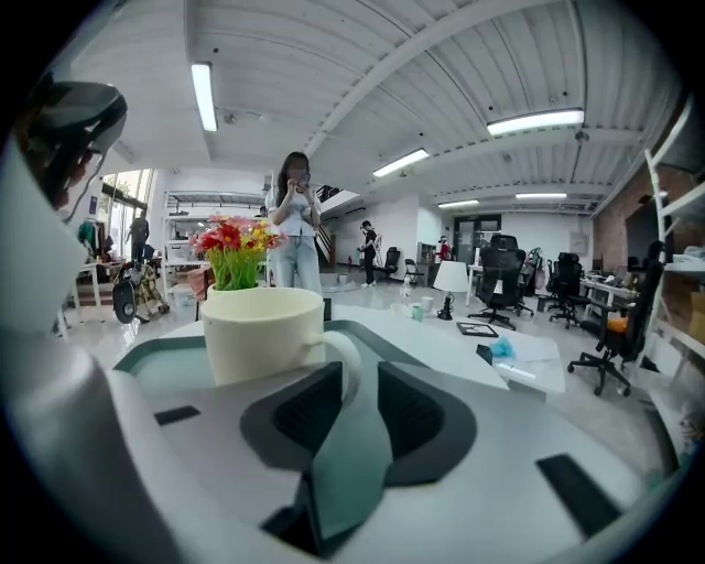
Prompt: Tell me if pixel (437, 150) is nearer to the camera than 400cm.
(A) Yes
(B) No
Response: A

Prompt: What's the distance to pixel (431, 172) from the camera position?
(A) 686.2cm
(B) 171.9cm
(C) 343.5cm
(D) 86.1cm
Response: C

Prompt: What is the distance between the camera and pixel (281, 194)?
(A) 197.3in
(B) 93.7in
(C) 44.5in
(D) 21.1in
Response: C

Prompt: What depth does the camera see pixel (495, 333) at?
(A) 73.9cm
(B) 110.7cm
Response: A

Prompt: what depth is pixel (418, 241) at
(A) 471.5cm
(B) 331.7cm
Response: A

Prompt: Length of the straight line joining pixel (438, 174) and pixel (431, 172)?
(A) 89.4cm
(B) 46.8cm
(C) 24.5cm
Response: C

